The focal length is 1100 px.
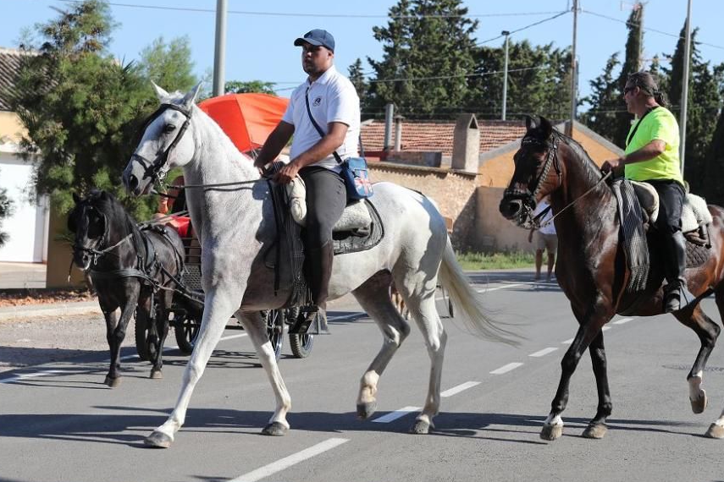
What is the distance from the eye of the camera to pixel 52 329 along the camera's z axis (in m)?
15.2

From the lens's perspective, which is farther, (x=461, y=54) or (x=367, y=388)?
(x=461, y=54)

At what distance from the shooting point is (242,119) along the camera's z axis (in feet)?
51.9

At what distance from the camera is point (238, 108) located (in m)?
15.9

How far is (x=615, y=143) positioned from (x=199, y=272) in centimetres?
5271

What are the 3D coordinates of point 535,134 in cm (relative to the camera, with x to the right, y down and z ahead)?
(129, -79, 817)

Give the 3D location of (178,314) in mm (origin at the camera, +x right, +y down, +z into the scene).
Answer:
(-2086, 831, 12409)

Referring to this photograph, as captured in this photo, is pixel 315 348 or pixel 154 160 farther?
pixel 315 348

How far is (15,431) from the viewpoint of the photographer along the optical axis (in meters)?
7.95

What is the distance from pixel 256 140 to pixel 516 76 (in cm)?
6451

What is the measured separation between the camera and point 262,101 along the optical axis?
16.3 m

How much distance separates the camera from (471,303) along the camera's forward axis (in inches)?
366

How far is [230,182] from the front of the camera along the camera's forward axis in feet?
25.6

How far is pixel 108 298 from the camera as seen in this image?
11.0 m

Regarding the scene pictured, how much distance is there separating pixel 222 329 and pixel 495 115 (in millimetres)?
70302

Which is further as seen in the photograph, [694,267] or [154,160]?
[694,267]

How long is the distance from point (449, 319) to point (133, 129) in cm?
648

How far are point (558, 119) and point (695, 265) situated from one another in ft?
237

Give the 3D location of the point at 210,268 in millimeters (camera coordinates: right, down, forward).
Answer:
(-1047, 190, 7557)

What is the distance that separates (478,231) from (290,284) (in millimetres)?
38757

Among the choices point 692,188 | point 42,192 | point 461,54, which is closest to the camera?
point 42,192

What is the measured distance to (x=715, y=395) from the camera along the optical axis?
1068 centimetres

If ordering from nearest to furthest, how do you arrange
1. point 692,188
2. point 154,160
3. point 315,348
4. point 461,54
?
1. point 154,160
2. point 315,348
3. point 692,188
4. point 461,54
